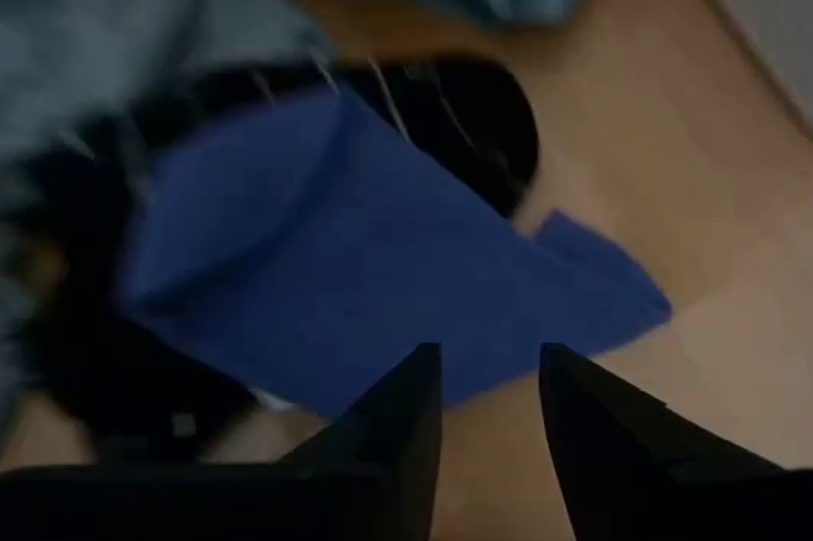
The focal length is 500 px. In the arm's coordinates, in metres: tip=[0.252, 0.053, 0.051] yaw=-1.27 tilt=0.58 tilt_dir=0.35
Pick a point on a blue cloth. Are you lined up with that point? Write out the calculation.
Blue cloth: at (364, 268)
Spot straight below the gripper: (483, 370)
Error right in the picture ≈ -0.036 m
Error up in the picture ≈ 0.031 m
Picture right, in the arm's axes = (cos(yaw), sin(yaw)) = (cos(-1.27), sin(-1.27)) = (0.296, -0.955)
Picture up, in the arm's axes = (-sin(yaw), cos(yaw)) = (0.955, 0.296)
Move = error right * picture right + error up * picture up = -0.036 * (0.296, -0.955) + 0.031 * (0.955, 0.296) = (0.019, 0.044) m
New position = tip + move = (0.252, 0.053) + (0.019, 0.044) = (0.271, 0.097) m
Distance to move = sqrt(0.019^2 + 0.044^2) = 0.048 m
Lined up (within 0.02 m)? 0.048 >= 0.02, so no
